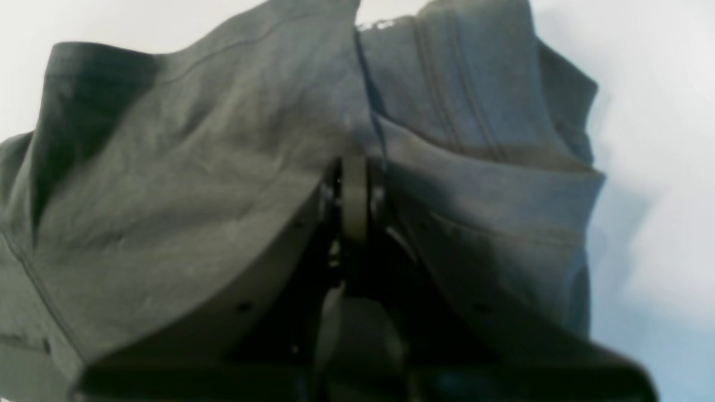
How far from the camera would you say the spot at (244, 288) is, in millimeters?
about 64 mm
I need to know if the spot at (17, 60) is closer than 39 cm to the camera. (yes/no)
yes
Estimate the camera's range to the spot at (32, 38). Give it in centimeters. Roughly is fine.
about 17 cm
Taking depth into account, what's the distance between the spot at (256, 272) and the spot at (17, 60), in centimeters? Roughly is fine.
about 22 cm
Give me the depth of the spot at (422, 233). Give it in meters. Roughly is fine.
about 0.08 m
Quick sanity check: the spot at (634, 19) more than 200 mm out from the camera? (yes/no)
no
